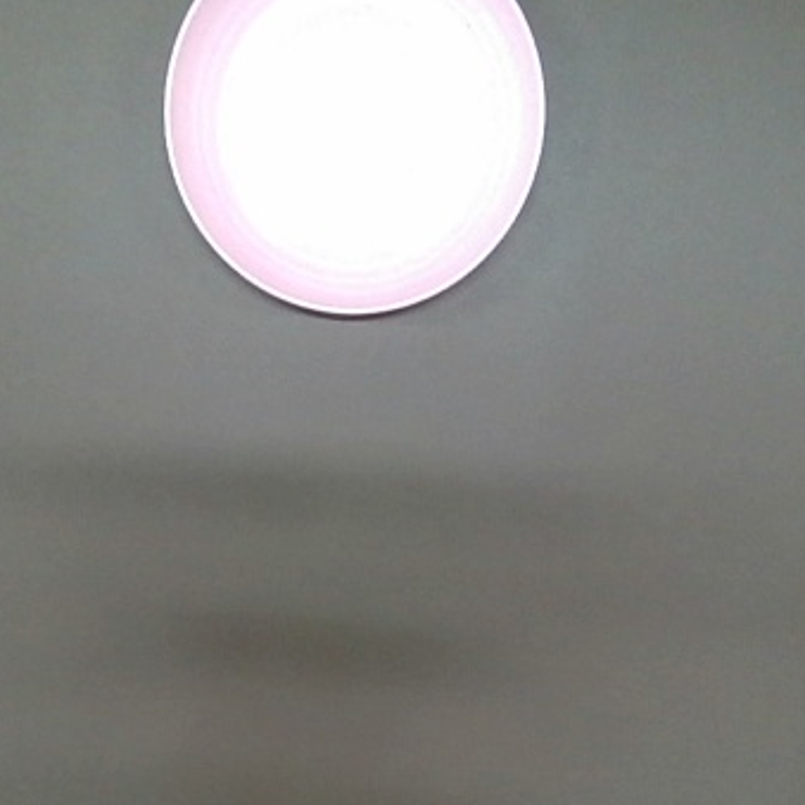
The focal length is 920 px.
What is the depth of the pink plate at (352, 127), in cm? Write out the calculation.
Physical span: about 19.8 cm
Opposite edges: (165, 136), (544, 136)
Span in the image = 544 - 165 = 379 px
Distance = focal length * physical span / span in the image = 920 * 19.8 / 379 = 48.1 cm
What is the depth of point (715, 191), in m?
0.501
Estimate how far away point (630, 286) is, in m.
0.513
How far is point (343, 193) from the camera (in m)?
0.501
